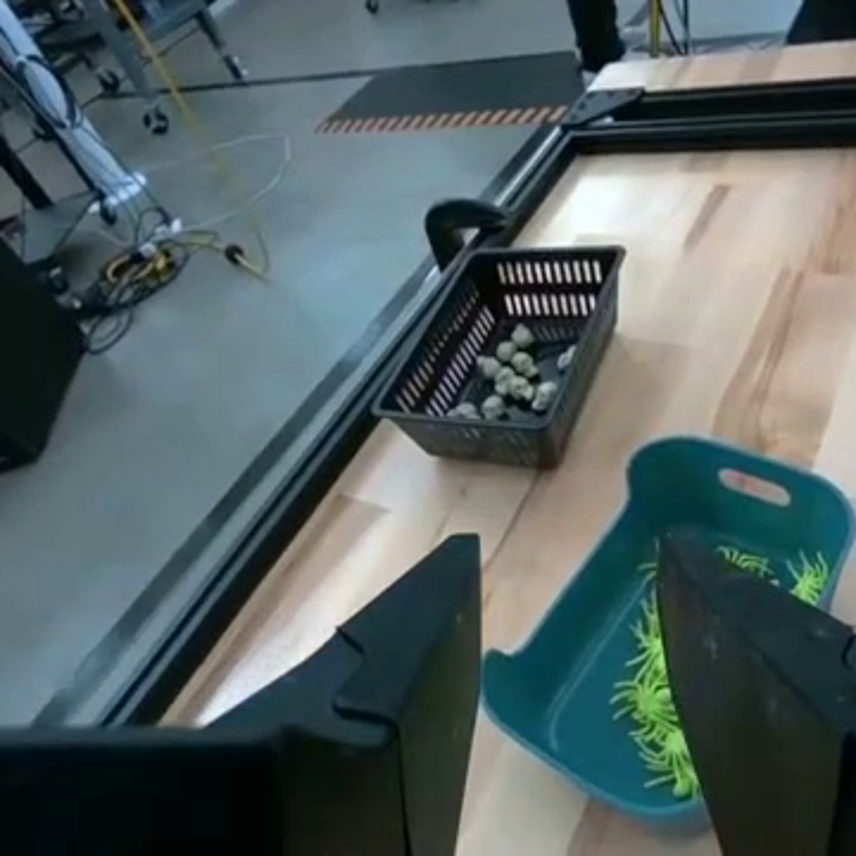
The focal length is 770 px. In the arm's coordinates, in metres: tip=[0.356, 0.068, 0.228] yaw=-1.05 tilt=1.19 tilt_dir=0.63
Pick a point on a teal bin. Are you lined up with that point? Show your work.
Teal bin: pixel (745, 510)
Where the gripper would land if it went straight down: below the image
Offset right in the image ≈ 0.051 m
Offset up in the image ≈ 0.168 m
Image right, in the arm's axes = (cos(yaw), sin(yaw)) = (cos(-1.05), sin(-1.05)) = (0.498, -0.867)
Image up, in the arm's axes = (-sin(yaw), cos(yaw)) = (0.867, 0.498)
Move = offset right × image right + offset up × image up = 0.051 × (0.498, -0.867) + 0.168 × (0.867, 0.498) = (0.171, 0.039) m
New position = tip + move = (0.356, 0.068) + (0.171, 0.039) = (0.527, 0.107) m
Length of the move = √(0.171² + 0.039²) = 0.175 m
Lined up (within 0.02 m)? 0.175 ≥ 0.02, so no
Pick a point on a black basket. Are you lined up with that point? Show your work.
Black basket: pixel (507, 357)
Where the gripper would land if it went straight down: below the image
Offset right in the image ≈ -0.063 m
Offset up in the image ≈ 0.336 m
Image right, in the arm's axes = (cos(yaw), sin(yaw)) = (cos(-1.05), sin(-1.05)) = (0.498, -0.867)
Image up, in the arm's axes = (-sin(yaw), cos(yaw)) = (0.867, 0.498)
Move = offset right × image right + offset up × image up = -0.063 × (0.498, -0.867) + 0.336 × (0.867, 0.498) = (0.260, 0.222) m
New position = tip + move = (0.356, 0.068) + (0.260, 0.222) = (0.616, 0.290) m
Length of the move = √(0.260² + 0.222²) = 0.342 m
Lined up (within 0.02 m)? 0.342 ≥ 0.02, so no
